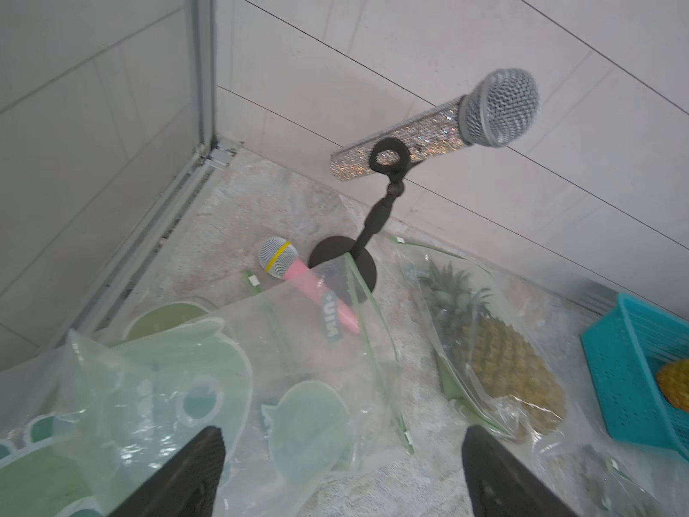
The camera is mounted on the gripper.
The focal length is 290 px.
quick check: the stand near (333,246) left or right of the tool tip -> I'm going with left.
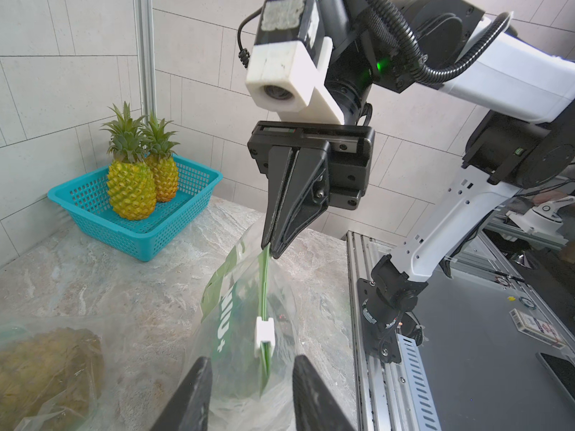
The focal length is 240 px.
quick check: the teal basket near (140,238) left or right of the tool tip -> I'm going with left.
